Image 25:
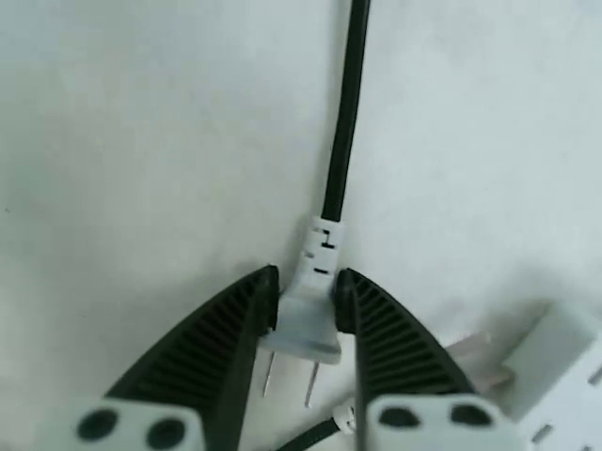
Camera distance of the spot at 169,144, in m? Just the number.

0.133

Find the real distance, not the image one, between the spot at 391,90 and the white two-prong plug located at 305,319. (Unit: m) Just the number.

0.073

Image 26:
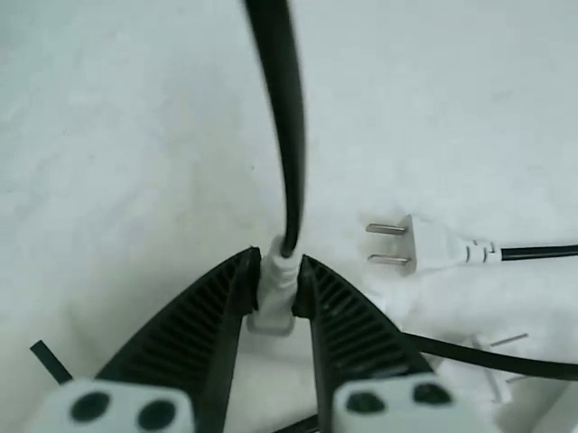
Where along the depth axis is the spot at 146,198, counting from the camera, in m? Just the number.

0.170

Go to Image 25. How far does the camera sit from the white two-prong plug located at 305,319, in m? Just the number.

0.131

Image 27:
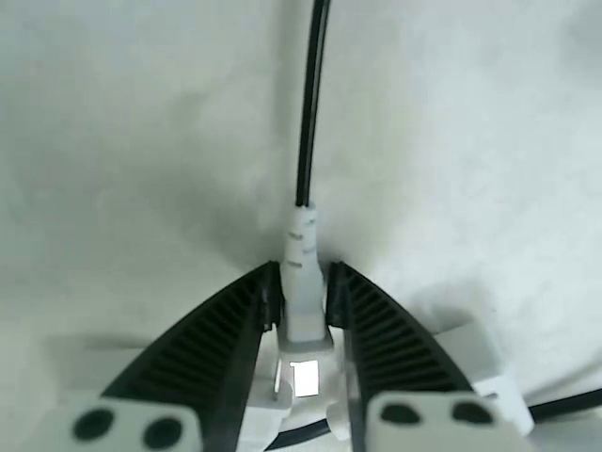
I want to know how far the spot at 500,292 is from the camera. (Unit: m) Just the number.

0.127

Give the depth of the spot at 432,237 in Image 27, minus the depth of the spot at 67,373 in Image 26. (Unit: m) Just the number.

-0.024

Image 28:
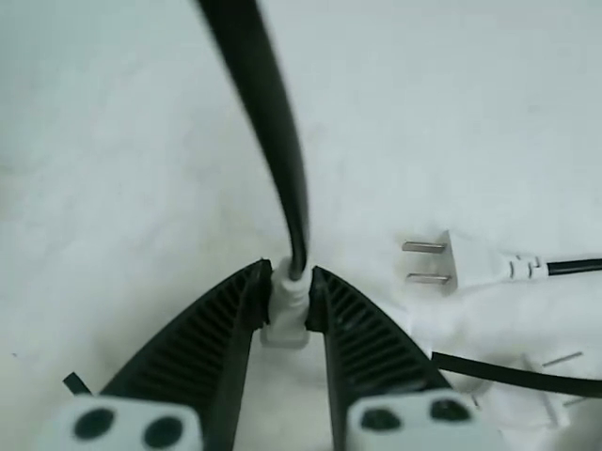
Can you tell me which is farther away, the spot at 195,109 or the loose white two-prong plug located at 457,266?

spot at 195,109

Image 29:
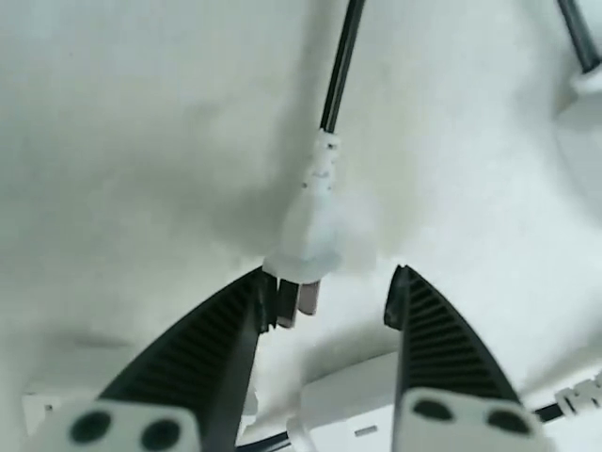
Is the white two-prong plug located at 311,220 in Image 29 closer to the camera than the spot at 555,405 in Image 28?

yep

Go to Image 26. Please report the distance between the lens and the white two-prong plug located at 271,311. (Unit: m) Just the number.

0.128

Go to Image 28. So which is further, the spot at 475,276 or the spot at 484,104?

spot at 484,104

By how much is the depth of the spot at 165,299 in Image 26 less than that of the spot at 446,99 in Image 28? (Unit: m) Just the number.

0.048

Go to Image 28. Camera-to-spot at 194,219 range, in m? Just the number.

0.185

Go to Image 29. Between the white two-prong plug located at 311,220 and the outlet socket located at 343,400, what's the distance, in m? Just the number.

0.061

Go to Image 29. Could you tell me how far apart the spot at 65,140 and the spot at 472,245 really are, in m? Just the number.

0.127

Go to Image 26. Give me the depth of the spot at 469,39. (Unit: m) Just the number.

0.196

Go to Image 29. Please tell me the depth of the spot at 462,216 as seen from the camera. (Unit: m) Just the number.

0.135

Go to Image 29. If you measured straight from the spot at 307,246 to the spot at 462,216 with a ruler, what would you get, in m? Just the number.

0.052

